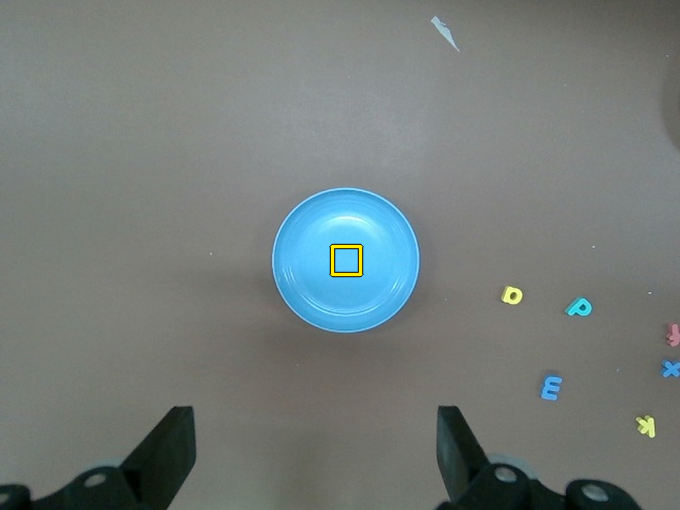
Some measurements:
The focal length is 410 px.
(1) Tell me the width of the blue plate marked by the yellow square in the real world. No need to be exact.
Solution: 0.20 m
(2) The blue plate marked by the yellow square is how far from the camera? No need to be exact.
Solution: 0.57 m
